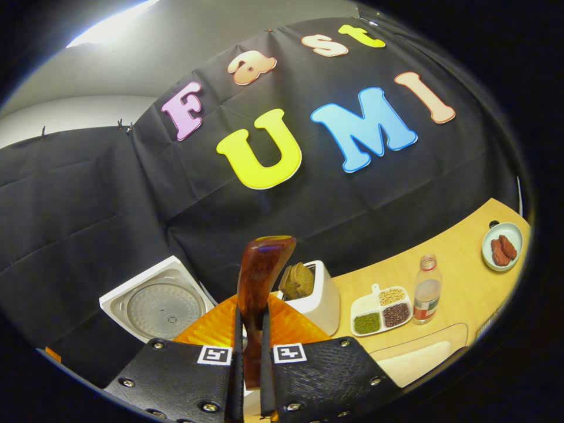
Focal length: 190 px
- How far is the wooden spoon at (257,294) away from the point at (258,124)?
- Roughly 78cm in a straight line.
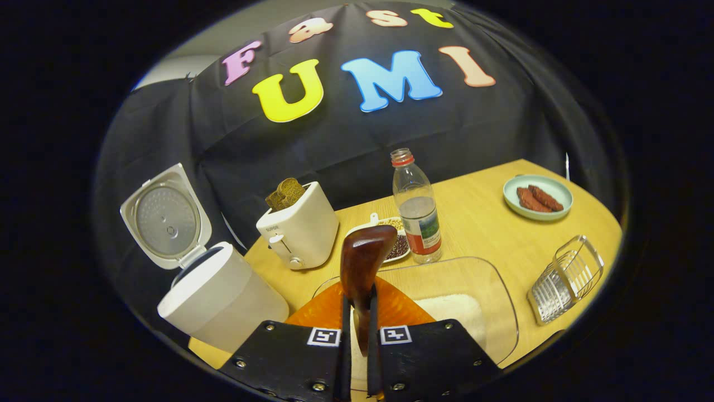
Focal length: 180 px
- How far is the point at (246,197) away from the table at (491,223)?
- Roughly 99cm in a straight line.
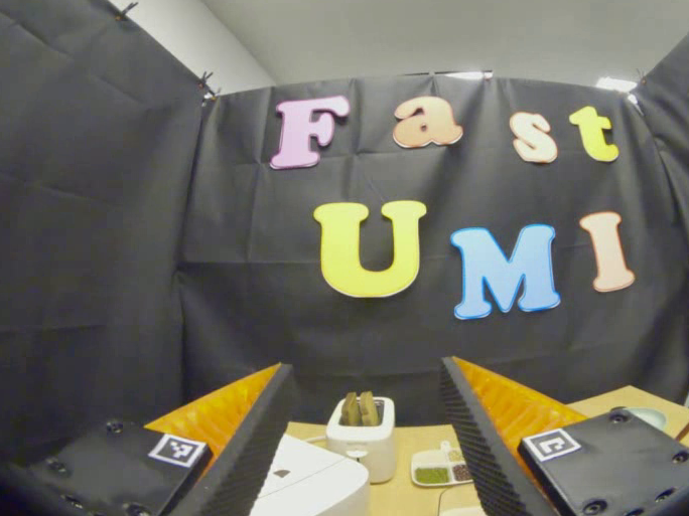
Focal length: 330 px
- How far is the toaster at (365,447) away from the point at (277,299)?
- Roughly 62cm in a straight line.
